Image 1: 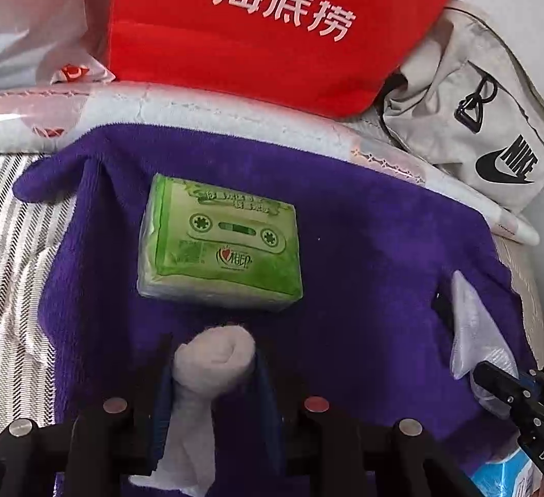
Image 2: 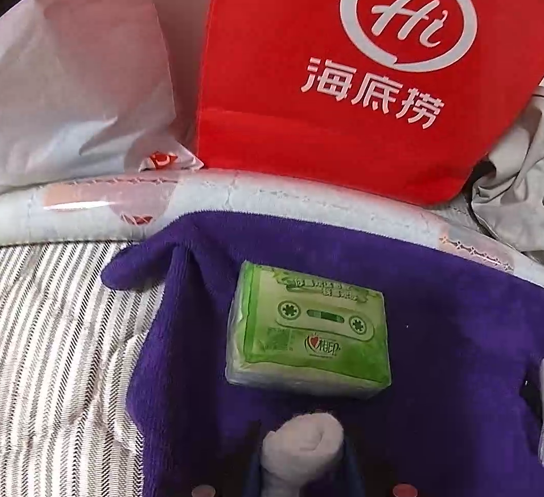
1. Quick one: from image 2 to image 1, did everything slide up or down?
up
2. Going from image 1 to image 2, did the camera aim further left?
yes
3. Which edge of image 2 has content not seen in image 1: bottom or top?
top
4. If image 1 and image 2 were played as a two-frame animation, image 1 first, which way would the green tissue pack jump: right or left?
right
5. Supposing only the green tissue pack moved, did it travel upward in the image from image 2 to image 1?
yes
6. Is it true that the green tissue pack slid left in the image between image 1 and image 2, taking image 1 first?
no
